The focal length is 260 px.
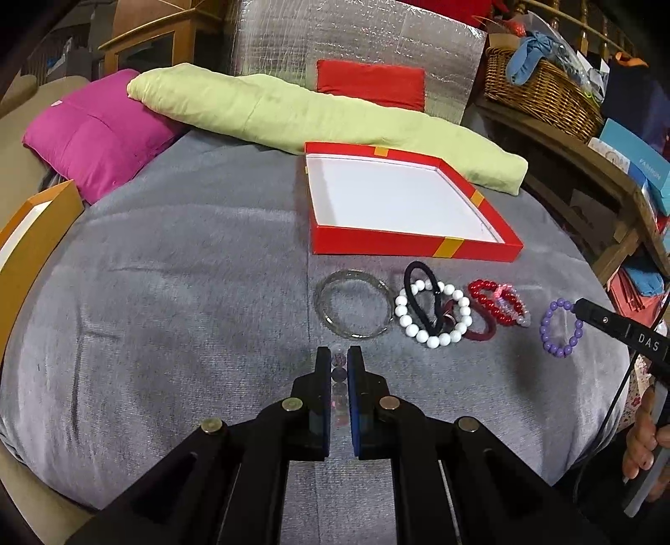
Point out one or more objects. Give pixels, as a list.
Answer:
- purple bead bracelet (561,329)
- pale pink bead bracelet (513,304)

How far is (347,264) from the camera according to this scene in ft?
0.763

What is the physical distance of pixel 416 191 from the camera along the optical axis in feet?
1.165

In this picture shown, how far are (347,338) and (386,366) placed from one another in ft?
0.113

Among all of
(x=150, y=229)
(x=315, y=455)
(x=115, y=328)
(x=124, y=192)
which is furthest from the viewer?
(x=124, y=192)

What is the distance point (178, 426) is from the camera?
122 millimetres

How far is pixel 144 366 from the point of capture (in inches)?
5.47

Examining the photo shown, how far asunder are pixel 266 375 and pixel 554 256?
0.499m

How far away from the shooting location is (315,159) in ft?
1.299

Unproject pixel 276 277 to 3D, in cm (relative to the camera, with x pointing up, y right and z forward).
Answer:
(0.8, -4.8, 21.0)

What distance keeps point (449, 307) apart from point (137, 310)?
0.862ft

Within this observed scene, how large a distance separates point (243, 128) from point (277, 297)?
13.86 inches

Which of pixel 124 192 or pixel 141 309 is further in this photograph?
pixel 124 192

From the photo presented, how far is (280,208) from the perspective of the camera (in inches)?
11.17

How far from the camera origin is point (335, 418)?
143 millimetres

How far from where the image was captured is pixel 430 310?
20.8cm

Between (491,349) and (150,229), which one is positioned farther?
(150,229)

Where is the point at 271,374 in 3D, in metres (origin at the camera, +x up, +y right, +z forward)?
(-0.055, -0.040, 0.155)
